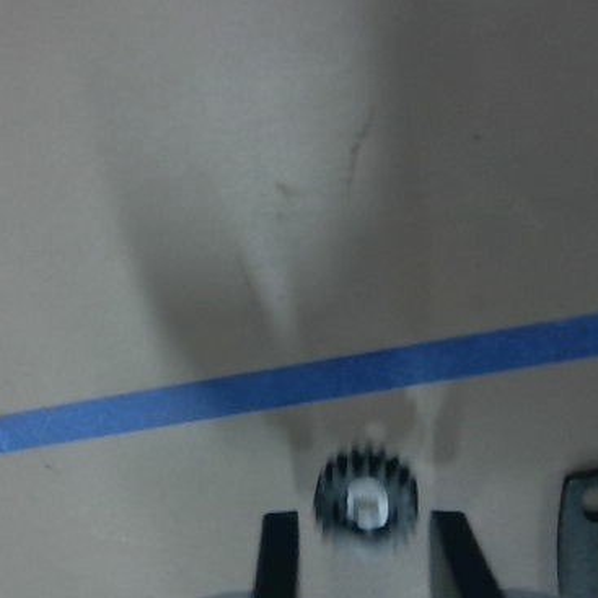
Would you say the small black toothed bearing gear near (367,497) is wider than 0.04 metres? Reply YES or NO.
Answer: NO
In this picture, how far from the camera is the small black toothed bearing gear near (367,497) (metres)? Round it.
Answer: Close to 0.17 metres.
